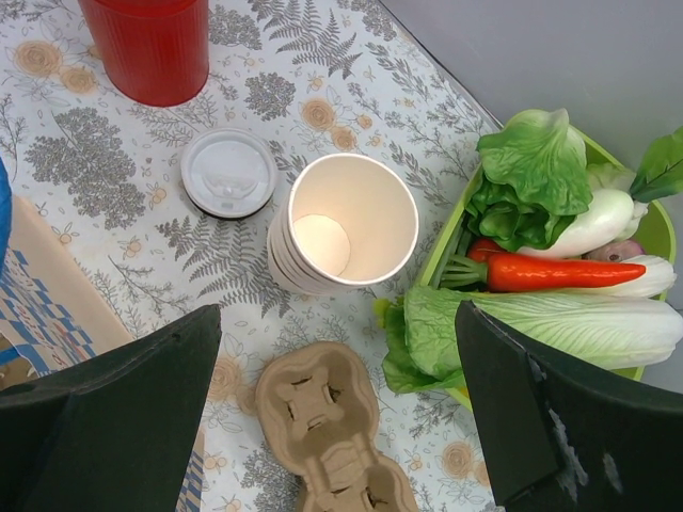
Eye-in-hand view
Is the white lid at 228,170 within a radius of 14 centimetres around the gripper fingertips? Reply YES or NO. NO
right of the claw: the brown moulded-pulp cup carrier at 316,400? Reply YES or NO. NO
How far is the brown moulded-pulp cup carrier at 316,400 from me, looking through this camera, in centimeters? A rough figure will do. 41
